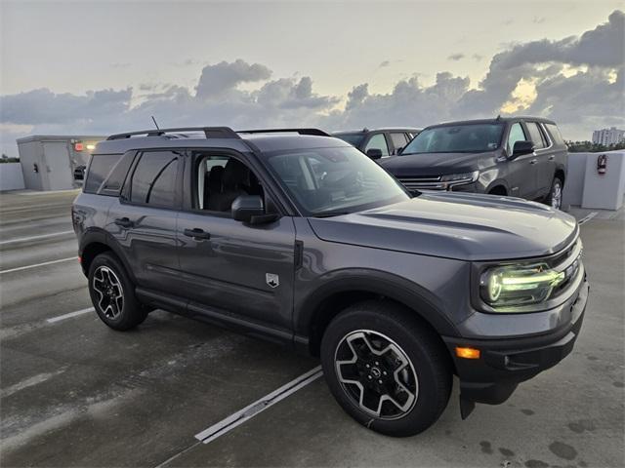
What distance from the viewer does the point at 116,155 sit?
4645mm

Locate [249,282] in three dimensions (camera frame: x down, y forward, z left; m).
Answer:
(0.34, 3.36, 0.45)

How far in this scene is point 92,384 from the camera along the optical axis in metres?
3.70

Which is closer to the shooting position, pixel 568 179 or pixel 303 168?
pixel 303 168

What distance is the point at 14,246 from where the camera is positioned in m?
9.52

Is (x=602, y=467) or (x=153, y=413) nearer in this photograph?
(x=602, y=467)

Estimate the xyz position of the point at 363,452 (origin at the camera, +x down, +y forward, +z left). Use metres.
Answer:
(1.28, 2.74, -0.30)

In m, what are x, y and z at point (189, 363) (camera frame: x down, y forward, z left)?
(1.10, 3.99, 1.04)

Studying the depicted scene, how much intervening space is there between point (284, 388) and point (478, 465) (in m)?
1.44

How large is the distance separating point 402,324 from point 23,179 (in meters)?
30.0

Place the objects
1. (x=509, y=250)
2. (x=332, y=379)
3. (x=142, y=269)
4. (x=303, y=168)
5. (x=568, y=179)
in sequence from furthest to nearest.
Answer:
(x=568, y=179), (x=142, y=269), (x=303, y=168), (x=332, y=379), (x=509, y=250)

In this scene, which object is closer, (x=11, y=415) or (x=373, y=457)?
(x=373, y=457)

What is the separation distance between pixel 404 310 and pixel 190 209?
6.45 ft

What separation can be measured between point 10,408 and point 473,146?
22.6ft

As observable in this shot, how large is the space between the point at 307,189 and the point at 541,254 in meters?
1.58

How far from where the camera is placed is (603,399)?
319 centimetres

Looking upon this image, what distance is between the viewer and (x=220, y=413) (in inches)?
126

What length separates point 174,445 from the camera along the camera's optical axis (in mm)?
2891

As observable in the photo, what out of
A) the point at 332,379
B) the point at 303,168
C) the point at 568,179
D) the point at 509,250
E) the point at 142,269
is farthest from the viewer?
the point at 568,179

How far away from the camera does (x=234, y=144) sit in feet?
11.7

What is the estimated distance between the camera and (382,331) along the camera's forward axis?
8.93 ft

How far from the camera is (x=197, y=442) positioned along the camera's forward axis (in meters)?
2.90

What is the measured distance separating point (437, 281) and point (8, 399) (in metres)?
3.31
